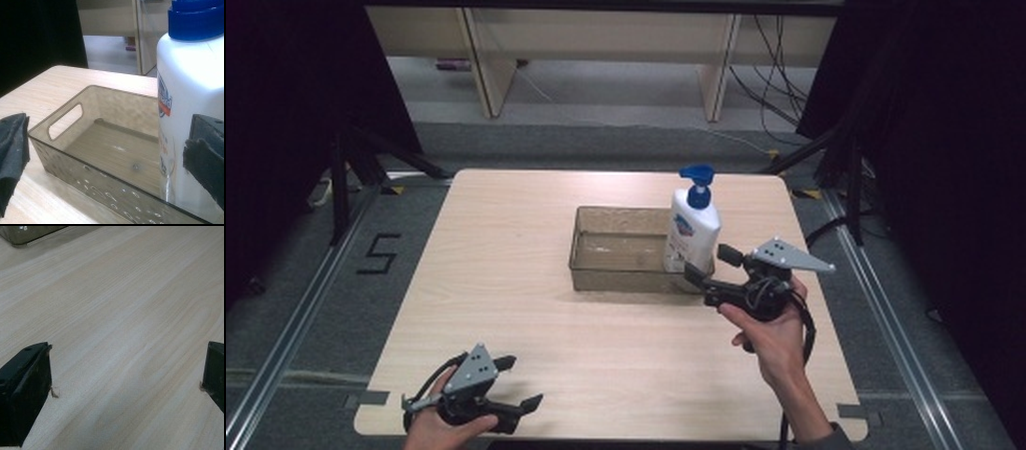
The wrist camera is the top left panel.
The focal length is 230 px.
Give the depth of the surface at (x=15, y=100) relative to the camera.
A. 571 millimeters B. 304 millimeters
A
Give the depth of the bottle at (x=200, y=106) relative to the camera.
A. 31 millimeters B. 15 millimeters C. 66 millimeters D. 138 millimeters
D
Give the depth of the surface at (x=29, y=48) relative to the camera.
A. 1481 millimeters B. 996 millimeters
A
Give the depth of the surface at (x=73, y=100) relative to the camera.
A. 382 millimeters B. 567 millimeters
A
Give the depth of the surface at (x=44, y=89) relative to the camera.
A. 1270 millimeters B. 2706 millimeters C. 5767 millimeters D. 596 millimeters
D
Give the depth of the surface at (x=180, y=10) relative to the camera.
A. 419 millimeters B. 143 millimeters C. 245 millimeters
B
